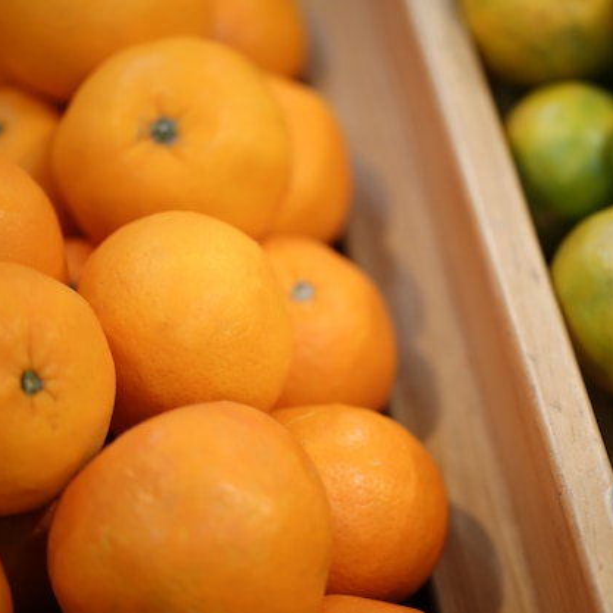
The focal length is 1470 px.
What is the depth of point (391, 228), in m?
0.607
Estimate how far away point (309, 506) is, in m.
0.399
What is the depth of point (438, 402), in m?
0.555
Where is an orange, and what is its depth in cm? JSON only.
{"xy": [174, 140], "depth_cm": 47.0}
